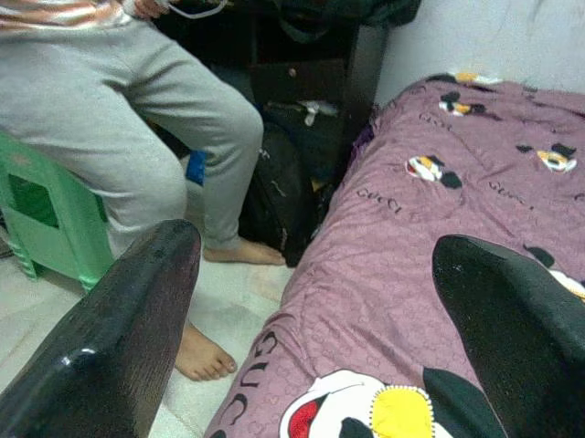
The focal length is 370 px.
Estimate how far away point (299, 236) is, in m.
1.149
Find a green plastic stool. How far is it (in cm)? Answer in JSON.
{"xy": [53, 216], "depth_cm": 88.9}
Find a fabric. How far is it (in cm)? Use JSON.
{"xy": [78, 91], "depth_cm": 61.6}
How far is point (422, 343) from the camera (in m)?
0.461
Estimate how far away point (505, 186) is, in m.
0.775
